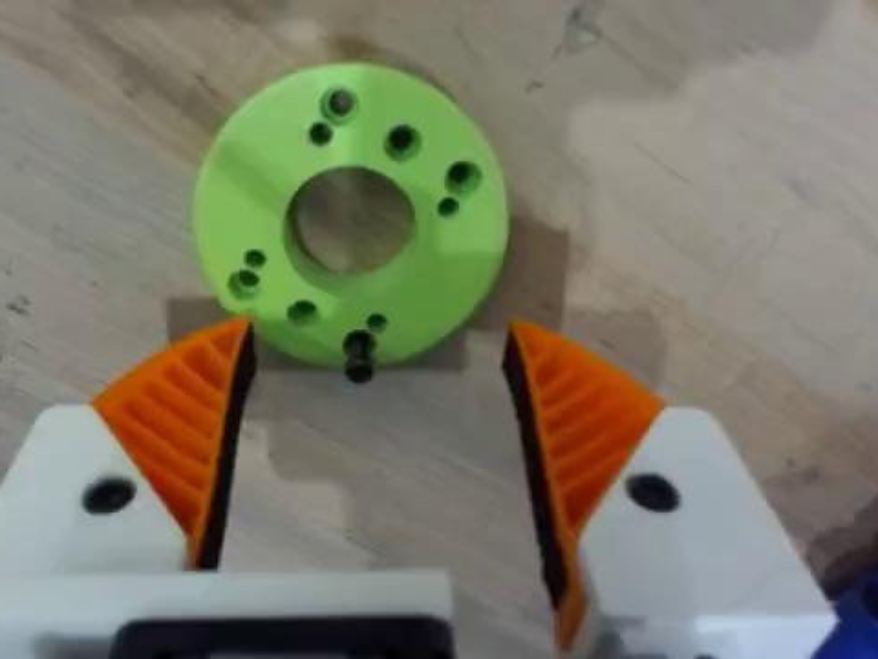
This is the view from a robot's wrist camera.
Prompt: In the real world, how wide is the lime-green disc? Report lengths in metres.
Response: 0.09 m

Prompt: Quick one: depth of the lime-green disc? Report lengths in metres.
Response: 0.17 m

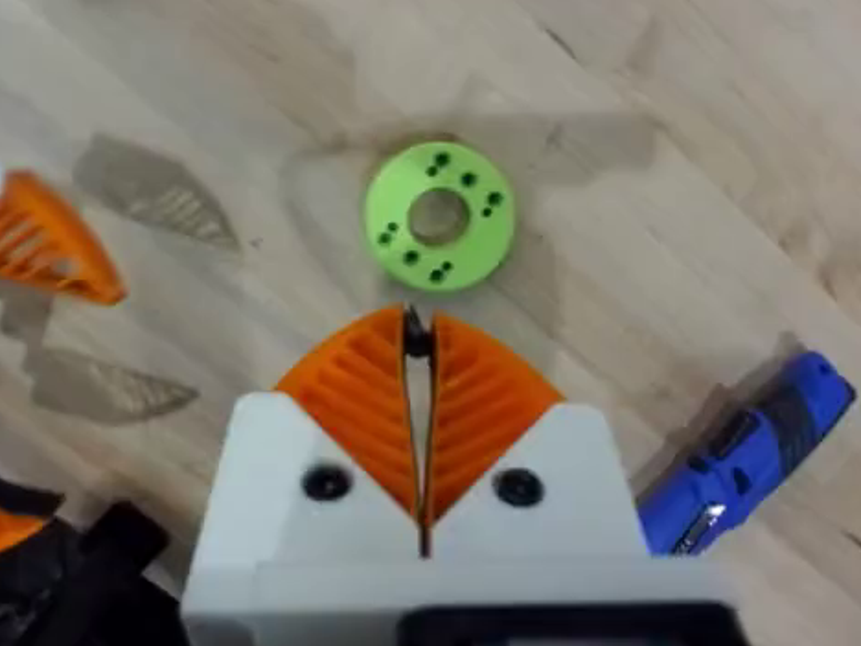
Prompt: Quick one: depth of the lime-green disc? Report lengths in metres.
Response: 0.39 m

